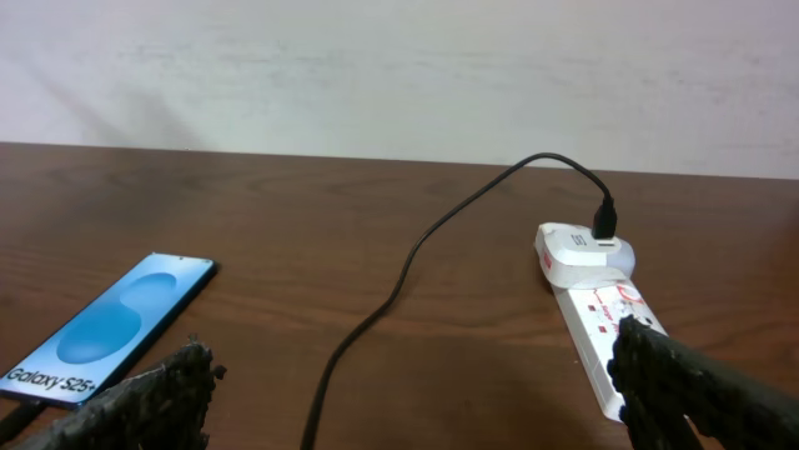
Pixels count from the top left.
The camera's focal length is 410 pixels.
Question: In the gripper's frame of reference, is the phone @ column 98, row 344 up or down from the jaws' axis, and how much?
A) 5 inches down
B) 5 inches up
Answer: A

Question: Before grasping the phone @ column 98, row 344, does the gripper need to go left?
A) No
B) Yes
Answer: B

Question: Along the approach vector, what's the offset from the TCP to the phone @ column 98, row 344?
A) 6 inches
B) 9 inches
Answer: A

